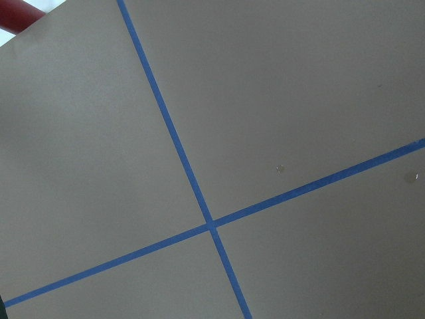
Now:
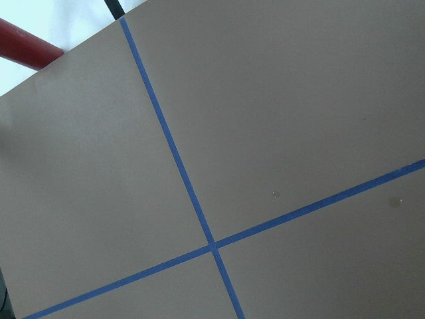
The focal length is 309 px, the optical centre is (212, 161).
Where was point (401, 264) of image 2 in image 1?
[414, 244]
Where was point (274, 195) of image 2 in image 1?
[278, 170]
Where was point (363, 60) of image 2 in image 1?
[381, 19]
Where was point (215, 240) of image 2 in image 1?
[213, 218]
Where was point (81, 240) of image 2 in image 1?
[69, 218]
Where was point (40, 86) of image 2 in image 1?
[20, 51]
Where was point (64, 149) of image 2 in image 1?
[48, 121]
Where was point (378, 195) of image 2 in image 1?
[393, 170]
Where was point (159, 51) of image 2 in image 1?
[151, 10]
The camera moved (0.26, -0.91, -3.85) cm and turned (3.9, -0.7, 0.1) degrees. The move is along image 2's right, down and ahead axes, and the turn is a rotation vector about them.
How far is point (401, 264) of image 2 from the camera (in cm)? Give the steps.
In image 1: (414, 244)
Lens distortion: small
Corrected for the turn = (414, 244) rotated by (-3.9, 0.7, -0.1) degrees = (424, 267)
Parallax in x = 424 - 401 = 23 px
Pixels from centre = 424 - 212 = 212 px
Depth = (focal length * move right - pixels from centre * move ahead) / parallax = (309 * 0.26 - 212 * (-3.85)) / 23 = (80.34 - (-816.2)) / 23 = 896.54 / 23 = 39.0 cm
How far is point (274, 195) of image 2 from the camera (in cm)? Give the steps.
In image 1: (278, 170)
Lens distortion: small
Corrected for the turn = (278, 170) rotated by (-3.9, 0.7, -0.1) degrees = (282, 191)
Parallax in x = 282 - 274 = 8 px, too small to triangulate
Depth by eye ~ 42.9 cm
